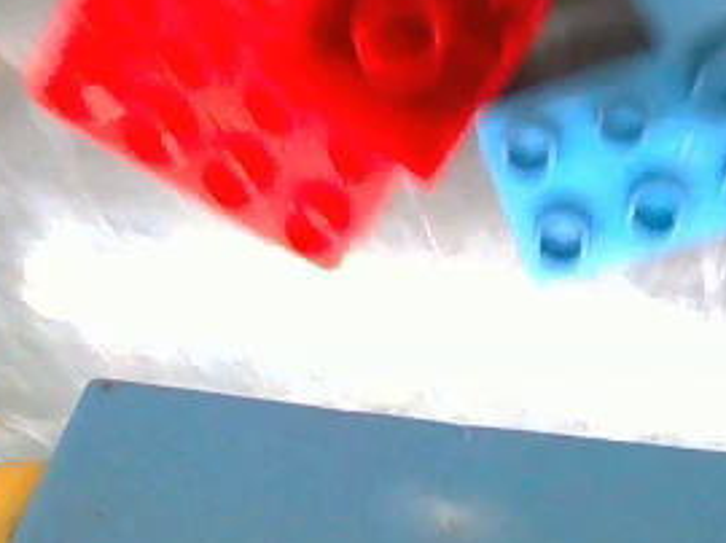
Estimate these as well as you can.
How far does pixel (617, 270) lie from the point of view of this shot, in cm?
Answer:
19.5 centimeters
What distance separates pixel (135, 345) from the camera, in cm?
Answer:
22.3 centimeters
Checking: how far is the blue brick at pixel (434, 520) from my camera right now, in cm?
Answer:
8.1 centimeters
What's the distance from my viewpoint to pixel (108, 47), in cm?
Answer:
18.2 centimeters
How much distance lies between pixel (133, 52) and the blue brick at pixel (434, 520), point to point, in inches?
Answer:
4.8 inches
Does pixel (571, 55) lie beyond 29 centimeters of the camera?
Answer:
no
